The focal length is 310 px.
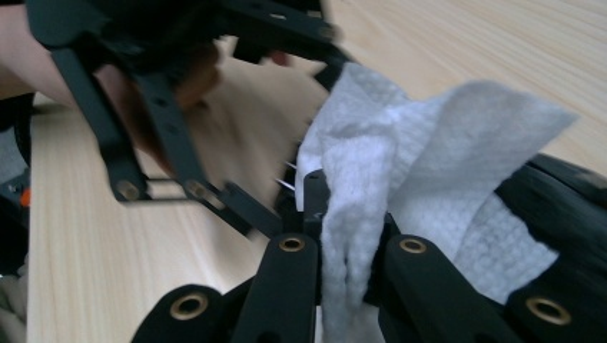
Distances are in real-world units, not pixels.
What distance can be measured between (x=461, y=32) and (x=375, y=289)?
0.678ft

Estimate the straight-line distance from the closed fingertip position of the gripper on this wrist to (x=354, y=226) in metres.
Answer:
0.04

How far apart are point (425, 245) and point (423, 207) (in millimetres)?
30

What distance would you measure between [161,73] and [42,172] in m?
0.15

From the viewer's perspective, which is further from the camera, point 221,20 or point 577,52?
point 577,52

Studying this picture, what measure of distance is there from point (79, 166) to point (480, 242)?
22.4cm

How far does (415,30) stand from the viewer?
22.0cm

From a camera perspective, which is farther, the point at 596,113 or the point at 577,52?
the point at 577,52

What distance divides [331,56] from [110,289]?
0.15 meters

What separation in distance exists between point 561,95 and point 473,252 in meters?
0.13

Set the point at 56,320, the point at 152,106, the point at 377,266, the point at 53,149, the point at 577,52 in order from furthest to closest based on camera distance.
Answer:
the point at 53,149 → the point at 577,52 → the point at 56,320 → the point at 152,106 → the point at 377,266

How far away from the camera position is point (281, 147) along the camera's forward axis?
179 mm

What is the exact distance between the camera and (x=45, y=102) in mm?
244

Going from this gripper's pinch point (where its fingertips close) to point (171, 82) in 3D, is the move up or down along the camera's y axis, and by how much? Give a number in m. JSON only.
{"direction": "up", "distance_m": 0.042}

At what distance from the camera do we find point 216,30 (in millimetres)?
125

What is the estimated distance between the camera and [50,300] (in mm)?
149

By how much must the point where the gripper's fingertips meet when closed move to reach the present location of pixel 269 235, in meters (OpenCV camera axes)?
(-0.022, 0.016, 0.009)

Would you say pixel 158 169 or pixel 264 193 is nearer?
pixel 264 193

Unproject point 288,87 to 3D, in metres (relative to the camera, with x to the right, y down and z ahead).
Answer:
(-0.009, -0.057, 0.207)

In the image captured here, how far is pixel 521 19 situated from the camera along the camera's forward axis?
0.683 ft

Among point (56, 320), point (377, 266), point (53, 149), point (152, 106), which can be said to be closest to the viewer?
point (377, 266)

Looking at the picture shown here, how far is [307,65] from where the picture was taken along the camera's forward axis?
0.715 ft

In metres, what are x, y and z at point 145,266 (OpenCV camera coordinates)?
(-0.077, 0.046, 0.151)

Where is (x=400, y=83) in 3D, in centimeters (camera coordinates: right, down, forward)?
(6.1, -5.5, 19.2)

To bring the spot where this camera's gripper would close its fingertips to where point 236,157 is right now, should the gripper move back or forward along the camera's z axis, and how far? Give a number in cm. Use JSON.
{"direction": "forward", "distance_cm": 6.8}

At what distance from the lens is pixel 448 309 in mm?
51

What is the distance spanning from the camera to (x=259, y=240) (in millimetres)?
149
